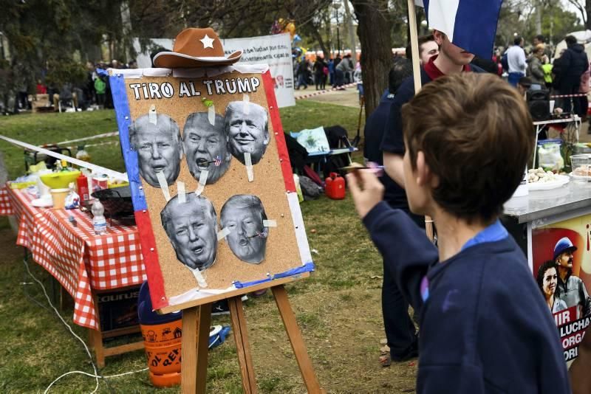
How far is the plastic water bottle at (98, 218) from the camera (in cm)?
437.1
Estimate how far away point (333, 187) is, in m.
8.836
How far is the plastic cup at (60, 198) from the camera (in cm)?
534.4
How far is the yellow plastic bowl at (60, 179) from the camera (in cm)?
556.2
